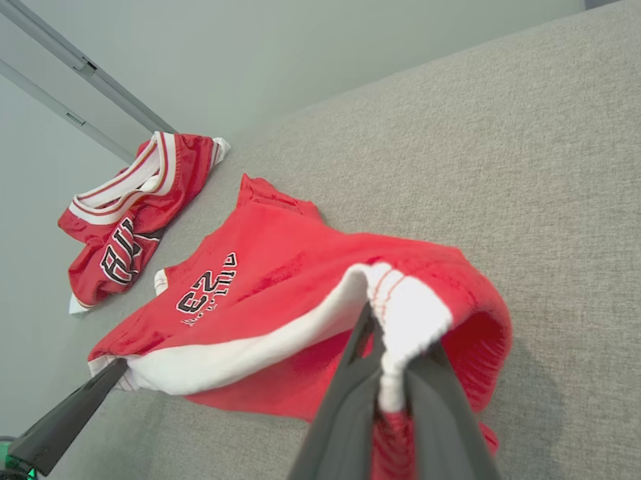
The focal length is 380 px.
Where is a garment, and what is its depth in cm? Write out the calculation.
Position in the image: (116, 217)
Edges: (70, 285), (180, 134)
Apparent span = √((180 - 70)² + (285 - 134)²) = 187 px
Actual span ≈ 21.3 cm
Depth = focal length × actual span / apparent span = 380 × 21.3 / 187 = 43.3 cm
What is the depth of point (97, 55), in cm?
77.7
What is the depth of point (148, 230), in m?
0.419
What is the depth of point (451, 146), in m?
0.246
